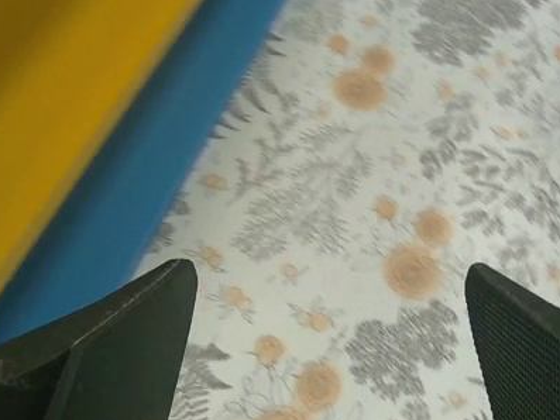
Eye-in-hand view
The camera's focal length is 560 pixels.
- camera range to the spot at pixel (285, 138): 44.7 centimeters.
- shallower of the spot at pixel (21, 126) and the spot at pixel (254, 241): The spot at pixel (21, 126).
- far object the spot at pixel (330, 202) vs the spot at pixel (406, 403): The spot at pixel (330, 202).
